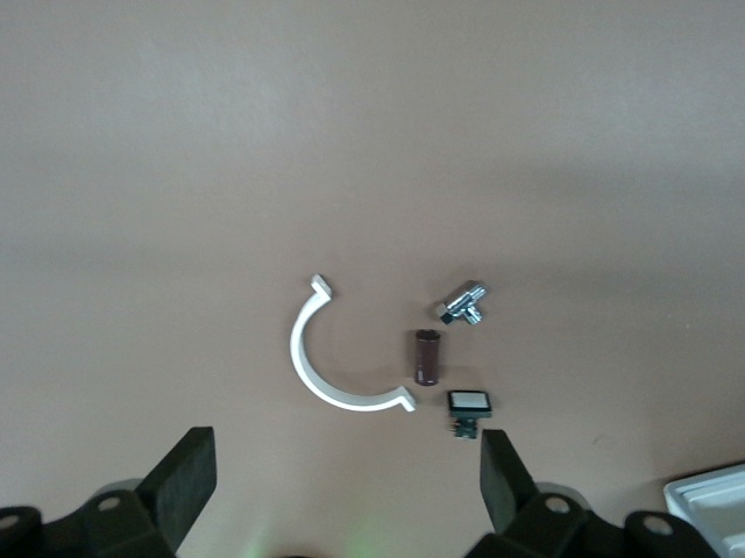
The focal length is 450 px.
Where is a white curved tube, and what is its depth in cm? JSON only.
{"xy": [350, 401], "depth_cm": 55.6}
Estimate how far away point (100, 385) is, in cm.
58.3
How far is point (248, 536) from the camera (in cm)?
65.3
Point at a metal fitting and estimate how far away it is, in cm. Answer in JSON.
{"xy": [461, 307], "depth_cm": 50.5}
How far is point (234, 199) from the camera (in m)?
0.496
